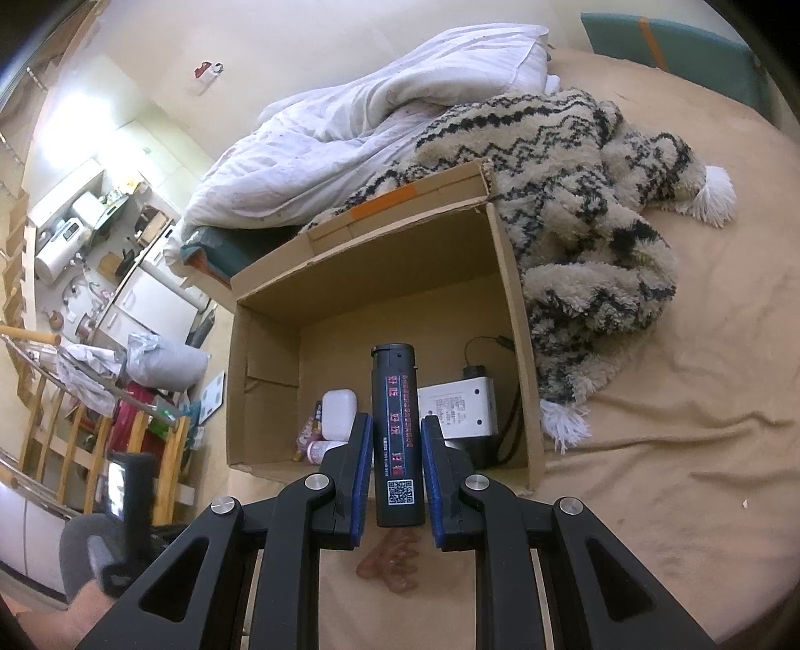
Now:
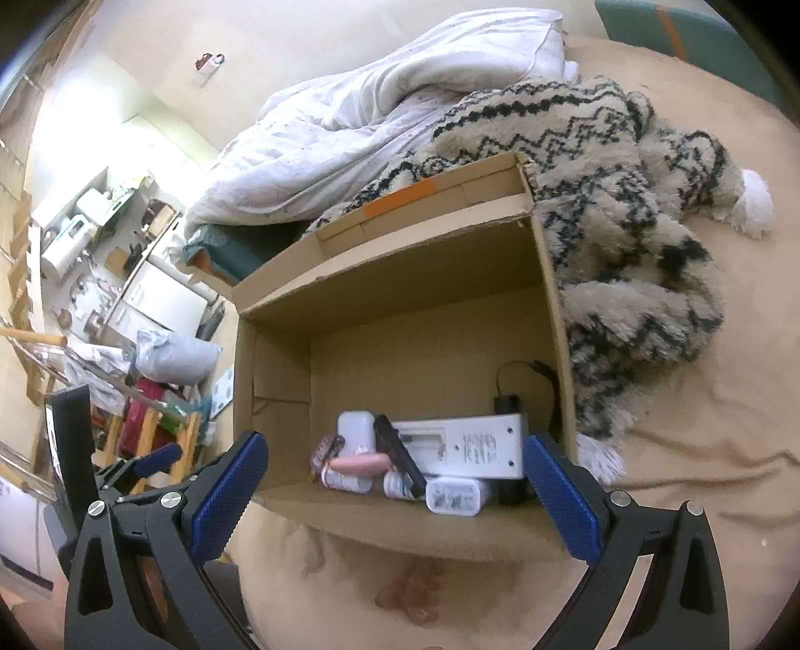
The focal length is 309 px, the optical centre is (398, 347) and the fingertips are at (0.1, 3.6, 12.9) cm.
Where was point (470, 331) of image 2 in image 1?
[443, 313]
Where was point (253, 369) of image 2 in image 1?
[246, 351]
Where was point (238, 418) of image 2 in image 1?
[231, 400]
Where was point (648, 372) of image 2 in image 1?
[607, 343]
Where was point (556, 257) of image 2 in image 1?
[520, 247]
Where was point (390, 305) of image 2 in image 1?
[372, 292]
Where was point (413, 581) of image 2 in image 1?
[391, 549]
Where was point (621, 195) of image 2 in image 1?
[579, 191]
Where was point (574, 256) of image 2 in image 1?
[535, 245]
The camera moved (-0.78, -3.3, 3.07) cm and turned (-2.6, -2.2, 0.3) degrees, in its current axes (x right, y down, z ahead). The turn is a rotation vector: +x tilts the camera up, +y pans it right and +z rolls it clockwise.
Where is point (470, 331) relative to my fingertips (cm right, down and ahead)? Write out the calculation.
Match in image 1: (443, 313)
Lens distortion: small
With the camera's turn undone = (443, 313) rotated by (2.6, 2.2, -0.3) degrees = (455, 298)
Shift in y = 298 − 331 = -33 px
Pixels from centre = 298 − 347 = -49 px
Depth = (focal length × move down − pixels from centre × move ahead) ÷ shift = (309 × (-3.3) − (-49) × 3.07) ÷ (-33) = (-1019.7 − (-150.43)) ÷ (-33) = -869.27 ÷ (-33) = 26.3 cm
Right of the camera ≈ 6.3 cm
Down from the camera ≈ -1.4 cm
From the fingertips = (right, down, depth) − fingertips = (6.3, -1.4, 26.3) − (0.1, 3.6, 12.9) = (6.2, -5.0, 13.4) cm
Between the fingers? no
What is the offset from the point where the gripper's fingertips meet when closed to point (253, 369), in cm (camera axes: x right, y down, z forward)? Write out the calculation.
Match in image 1: (246, 351)
Lens distortion: too large to triangulate
Depth by eye ≈ 29.5 cm
Right of the camera ≈ -15.0 cm
Down from the camera ≈ 2.3 cm
From the fingertips = (right, down, depth) − fingertips = (-15.0, 2.3, 29.5) − (0.1, 3.6, 12.9) = (-15.1, -1.3, 16.6) cm
Between the fingers? no
